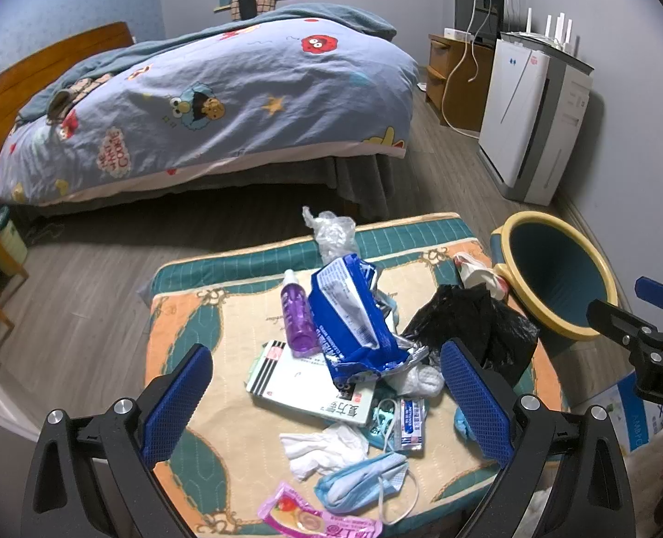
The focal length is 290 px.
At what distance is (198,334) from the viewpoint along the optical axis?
335 mm

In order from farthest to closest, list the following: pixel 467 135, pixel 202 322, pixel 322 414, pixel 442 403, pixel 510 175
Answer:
pixel 467 135, pixel 510 175, pixel 202 322, pixel 442 403, pixel 322 414

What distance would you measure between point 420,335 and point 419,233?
189 millimetres

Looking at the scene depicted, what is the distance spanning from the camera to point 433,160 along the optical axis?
105.6cm

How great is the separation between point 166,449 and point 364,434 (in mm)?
233

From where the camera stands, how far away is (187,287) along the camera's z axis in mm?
381

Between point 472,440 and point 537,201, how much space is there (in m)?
1.003

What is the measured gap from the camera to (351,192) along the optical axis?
65.2 cm

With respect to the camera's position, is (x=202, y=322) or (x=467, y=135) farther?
(x=467, y=135)

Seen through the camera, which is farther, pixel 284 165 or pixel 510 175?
pixel 510 175

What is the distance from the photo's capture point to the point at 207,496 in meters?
0.204

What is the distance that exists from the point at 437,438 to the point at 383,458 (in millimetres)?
68

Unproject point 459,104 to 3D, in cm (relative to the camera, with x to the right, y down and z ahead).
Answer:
(66.8, -85.1, 118.4)

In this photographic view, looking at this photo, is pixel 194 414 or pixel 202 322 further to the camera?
pixel 202 322

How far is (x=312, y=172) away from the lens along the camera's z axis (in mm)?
637

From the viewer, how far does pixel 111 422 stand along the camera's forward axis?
2.09 inches

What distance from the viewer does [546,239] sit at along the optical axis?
17.30 inches

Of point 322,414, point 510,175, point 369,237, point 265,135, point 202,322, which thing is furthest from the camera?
point 510,175

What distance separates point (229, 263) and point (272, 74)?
0.404 metres

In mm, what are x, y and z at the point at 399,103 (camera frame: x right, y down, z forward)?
(128, -310, 457)

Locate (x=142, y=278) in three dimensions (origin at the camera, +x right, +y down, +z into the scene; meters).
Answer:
(-0.548, 0.030, 0.693)

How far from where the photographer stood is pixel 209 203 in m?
0.892

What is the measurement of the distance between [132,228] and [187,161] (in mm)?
445
